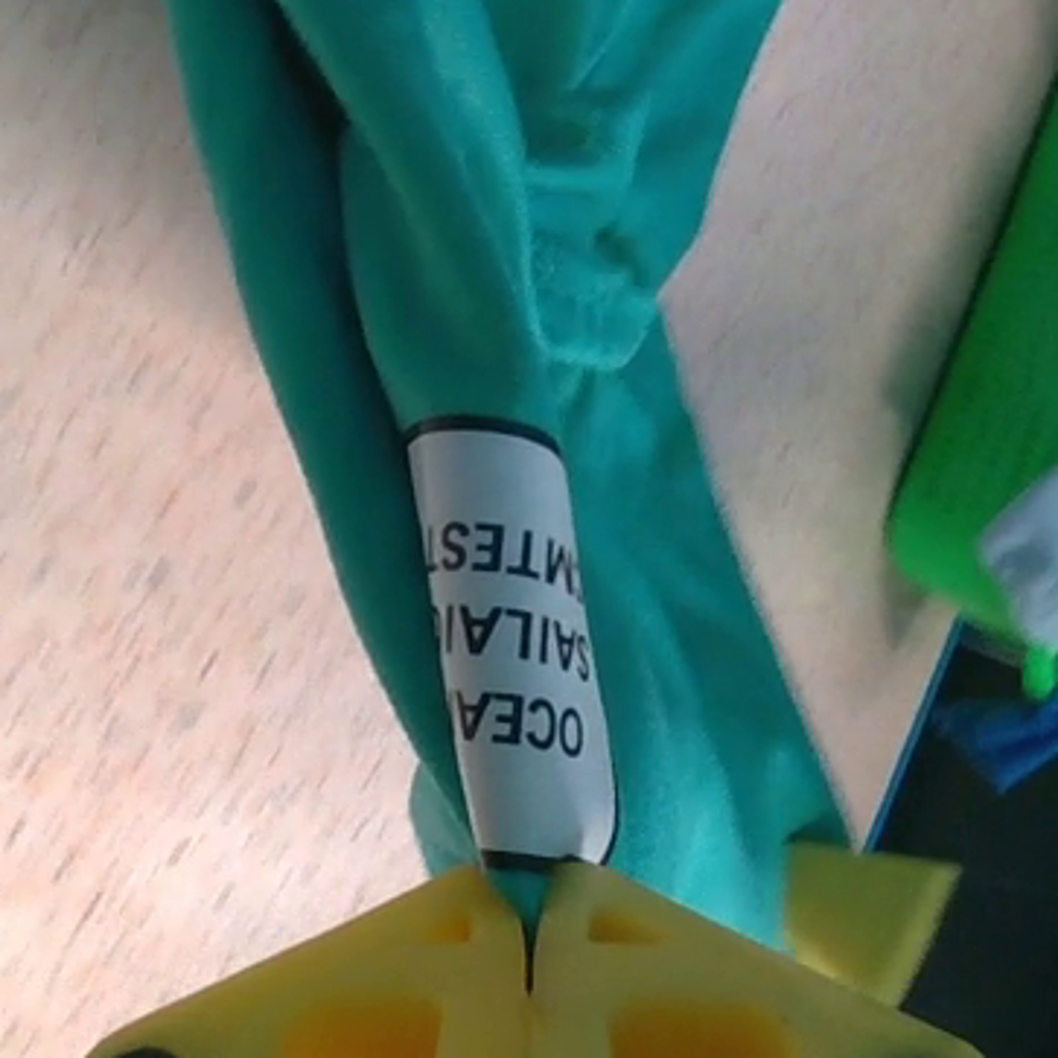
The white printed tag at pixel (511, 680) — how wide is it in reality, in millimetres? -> I'd estimate 13 mm.
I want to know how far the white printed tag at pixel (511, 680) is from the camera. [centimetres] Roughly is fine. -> Roughly 9 cm.
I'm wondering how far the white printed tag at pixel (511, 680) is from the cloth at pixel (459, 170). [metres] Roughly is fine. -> 0.05 m or so.
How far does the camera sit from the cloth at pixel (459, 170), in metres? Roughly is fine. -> Approximately 0.11 m.
